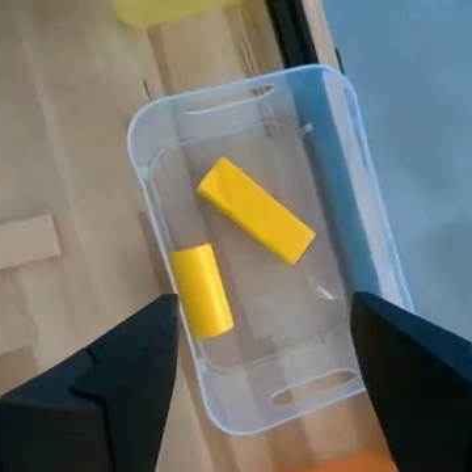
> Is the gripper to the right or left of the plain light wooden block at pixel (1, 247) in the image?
right
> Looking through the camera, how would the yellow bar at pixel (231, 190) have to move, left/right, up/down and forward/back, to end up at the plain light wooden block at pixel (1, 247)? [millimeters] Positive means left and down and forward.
[+153, +40, -21]
